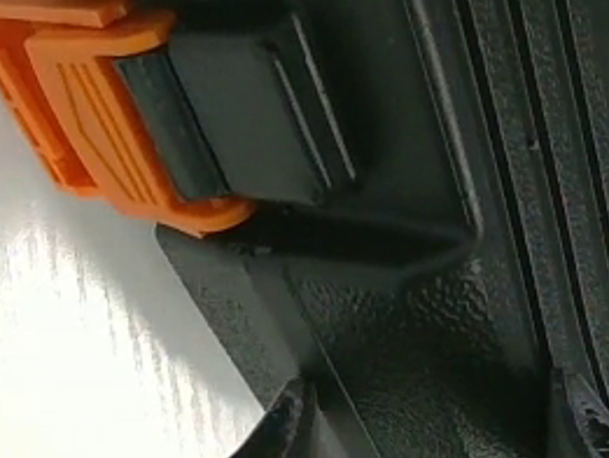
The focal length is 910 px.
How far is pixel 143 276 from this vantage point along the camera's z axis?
0.205 meters

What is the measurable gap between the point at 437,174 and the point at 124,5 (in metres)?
0.053

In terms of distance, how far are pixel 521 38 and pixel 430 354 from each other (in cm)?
5.1

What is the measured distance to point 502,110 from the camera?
0.450ft

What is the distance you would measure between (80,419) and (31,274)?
0.115ft

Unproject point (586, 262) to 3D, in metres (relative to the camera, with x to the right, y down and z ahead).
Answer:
(0.050, 0.006, 0.157)

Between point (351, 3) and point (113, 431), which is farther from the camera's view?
point (113, 431)

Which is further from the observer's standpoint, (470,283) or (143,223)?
(143,223)

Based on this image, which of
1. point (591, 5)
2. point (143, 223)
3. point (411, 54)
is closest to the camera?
point (411, 54)

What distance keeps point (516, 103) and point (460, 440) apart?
0.055m

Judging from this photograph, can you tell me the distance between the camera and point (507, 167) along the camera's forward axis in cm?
13.9

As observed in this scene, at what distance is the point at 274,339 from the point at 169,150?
0.036 meters

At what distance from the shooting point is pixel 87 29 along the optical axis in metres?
0.147

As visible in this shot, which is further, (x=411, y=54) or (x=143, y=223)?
(x=143, y=223)

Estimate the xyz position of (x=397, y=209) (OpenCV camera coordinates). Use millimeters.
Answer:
(15, -3, 140)

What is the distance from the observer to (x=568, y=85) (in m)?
0.148

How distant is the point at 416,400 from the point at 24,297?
88 millimetres

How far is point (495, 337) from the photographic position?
0.142 metres

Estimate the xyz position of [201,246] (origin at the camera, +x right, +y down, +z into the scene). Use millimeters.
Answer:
(-17, 3, 160)

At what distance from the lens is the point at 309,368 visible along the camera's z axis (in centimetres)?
15.5

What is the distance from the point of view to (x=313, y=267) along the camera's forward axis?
14.4 cm

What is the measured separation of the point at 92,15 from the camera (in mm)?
144

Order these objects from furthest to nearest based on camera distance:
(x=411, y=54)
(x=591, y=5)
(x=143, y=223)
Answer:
(x=143, y=223) > (x=591, y=5) > (x=411, y=54)
